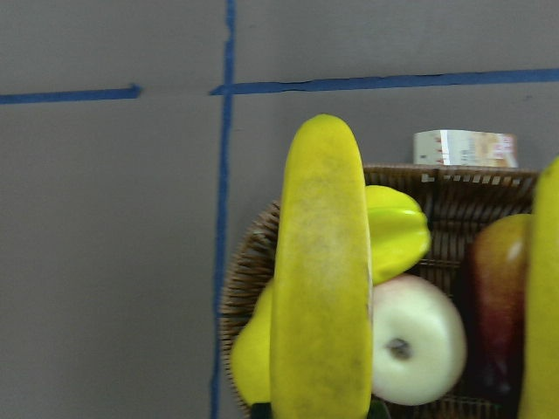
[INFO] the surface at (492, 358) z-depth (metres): 0.223
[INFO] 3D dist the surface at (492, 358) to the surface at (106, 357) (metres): 0.321
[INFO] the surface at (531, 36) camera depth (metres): 0.315
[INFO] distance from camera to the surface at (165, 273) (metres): 0.367
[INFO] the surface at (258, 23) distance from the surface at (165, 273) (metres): 0.243
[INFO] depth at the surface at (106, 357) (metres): 0.373
